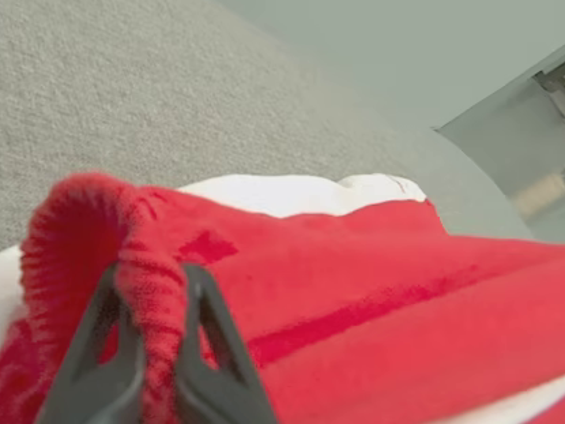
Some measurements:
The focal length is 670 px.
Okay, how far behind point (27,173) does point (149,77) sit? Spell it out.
eight centimetres
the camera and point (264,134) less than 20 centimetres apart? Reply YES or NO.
NO
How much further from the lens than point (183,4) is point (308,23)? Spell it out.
forty-seven centimetres
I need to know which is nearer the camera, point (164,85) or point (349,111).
point (164,85)
